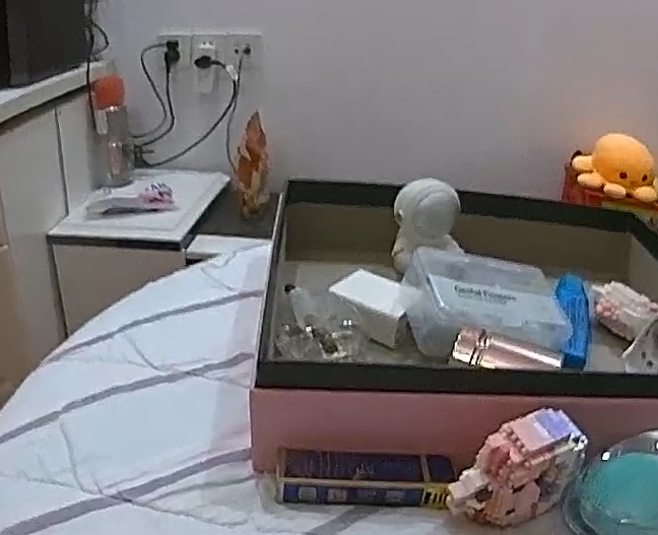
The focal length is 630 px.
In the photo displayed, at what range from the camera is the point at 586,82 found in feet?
4.39

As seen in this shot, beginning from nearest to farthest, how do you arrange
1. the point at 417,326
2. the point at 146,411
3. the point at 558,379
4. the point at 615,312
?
the point at 558,379 → the point at 146,411 → the point at 417,326 → the point at 615,312

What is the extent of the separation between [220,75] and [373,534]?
4.359 ft

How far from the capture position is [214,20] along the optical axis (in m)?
1.37

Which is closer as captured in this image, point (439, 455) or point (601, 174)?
point (439, 455)

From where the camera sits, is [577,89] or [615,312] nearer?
[615,312]

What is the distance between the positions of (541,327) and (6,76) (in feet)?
3.88

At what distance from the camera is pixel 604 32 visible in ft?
4.20

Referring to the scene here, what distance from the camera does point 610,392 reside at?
0.841 feet

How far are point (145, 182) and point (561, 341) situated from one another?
1.26 metres

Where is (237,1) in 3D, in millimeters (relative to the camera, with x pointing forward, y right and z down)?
(1343, -205, -619)

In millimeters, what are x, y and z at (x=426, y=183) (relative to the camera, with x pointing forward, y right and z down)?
(425, 67, -59)

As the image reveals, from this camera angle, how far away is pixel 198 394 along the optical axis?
31.5cm

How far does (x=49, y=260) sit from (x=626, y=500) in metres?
1.23

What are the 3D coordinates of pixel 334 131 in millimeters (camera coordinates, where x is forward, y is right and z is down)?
(1452, 14, -321)

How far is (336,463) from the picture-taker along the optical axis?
260mm

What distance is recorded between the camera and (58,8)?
1200mm

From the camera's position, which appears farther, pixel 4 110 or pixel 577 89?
pixel 577 89

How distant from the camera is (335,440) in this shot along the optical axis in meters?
0.27

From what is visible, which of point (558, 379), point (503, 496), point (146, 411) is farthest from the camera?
point (146, 411)

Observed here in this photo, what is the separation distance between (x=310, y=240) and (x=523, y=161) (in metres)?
1.10

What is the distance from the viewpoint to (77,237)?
47.07 inches

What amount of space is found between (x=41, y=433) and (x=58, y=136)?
108.7 centimetres
